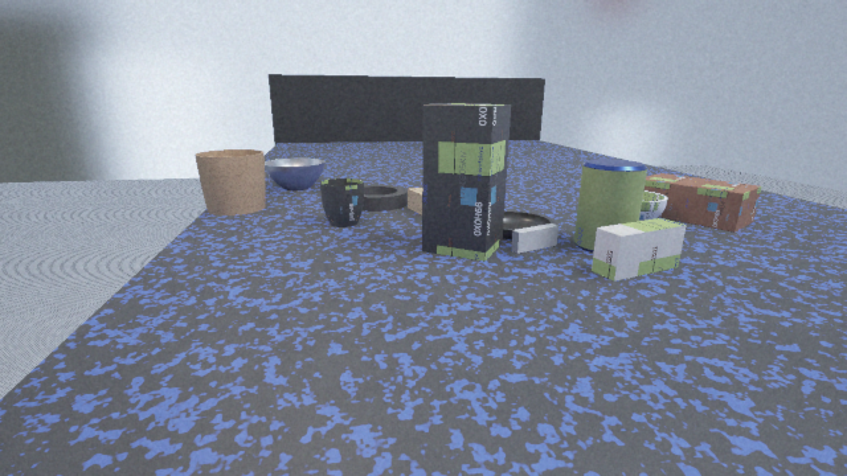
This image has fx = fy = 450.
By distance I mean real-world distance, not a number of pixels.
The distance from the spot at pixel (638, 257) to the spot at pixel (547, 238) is 120 millimetres.
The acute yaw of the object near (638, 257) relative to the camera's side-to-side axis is 25 degrees.
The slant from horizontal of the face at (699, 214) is 90 degrees.
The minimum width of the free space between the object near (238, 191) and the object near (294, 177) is 71 millimetres.
